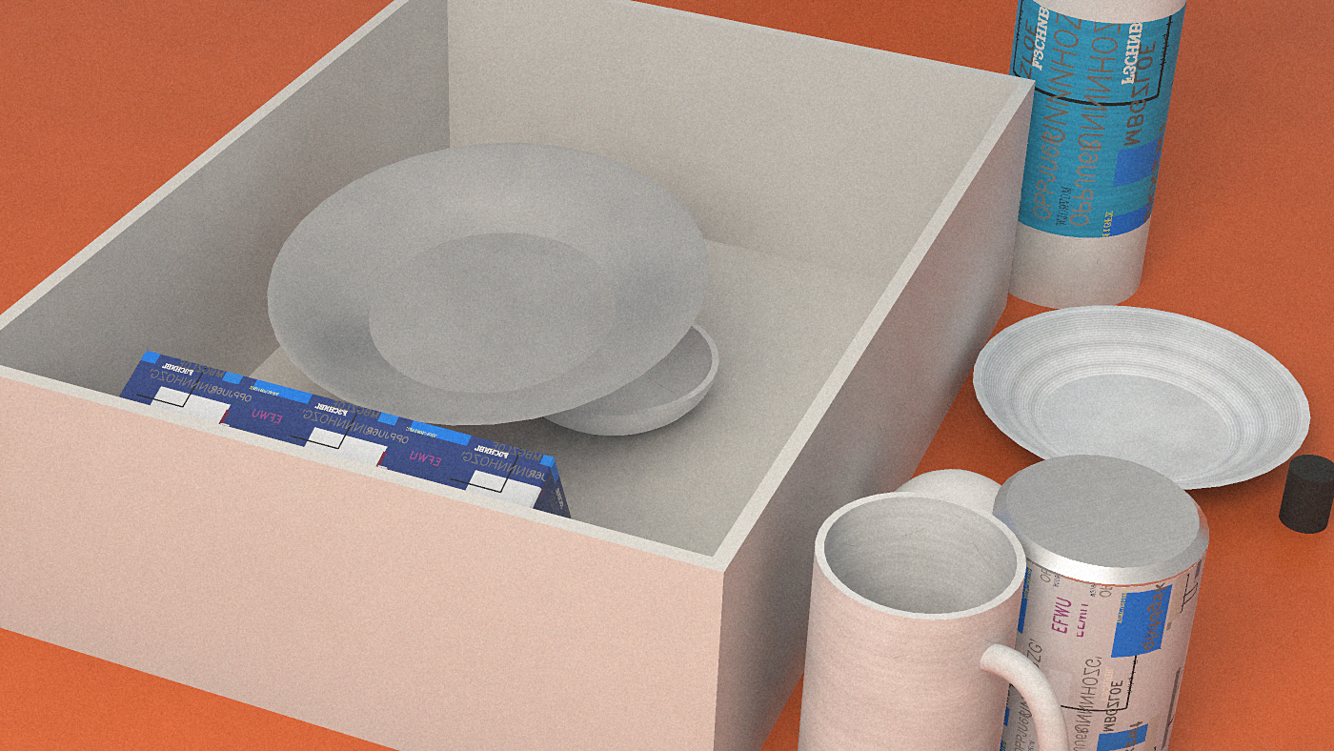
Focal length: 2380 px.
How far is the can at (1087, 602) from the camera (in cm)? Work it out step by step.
Actual size ~ 6.0 cm
Endpoints: (1021, 602), (1196, 602)
Size in the image = 1196 - 1021 = 175 px
Distance from the camera = focal length * actual size / size in the image = 2380 * 6.0 / 175 = 81.6 cm
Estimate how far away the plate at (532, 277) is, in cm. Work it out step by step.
Actual size ~ 18.2 cm
Endpoints: (269, 313), (707, 254)
Size in the image = sqrt((707 - 269)**2 + (313 - 254)**2) = 442 px
Distance from the camera = focal length * actual size / size in the image = 2380 * 18.2 / 442 = 98.0 cm
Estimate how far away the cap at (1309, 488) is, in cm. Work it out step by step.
Actual size ~ 3.3 cm
Endpoints: (1300, 532), (1317, 456)
Size in the image = sqrt((1317 - 1300)**2 + (532 - 456)**2) = 78 px
Distance from the camera = focal length * actual size / size in the image = 2380 * 3.3 / 78 = 100.7 cm
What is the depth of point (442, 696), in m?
0.84
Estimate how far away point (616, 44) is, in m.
1.15
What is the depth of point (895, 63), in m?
1.10
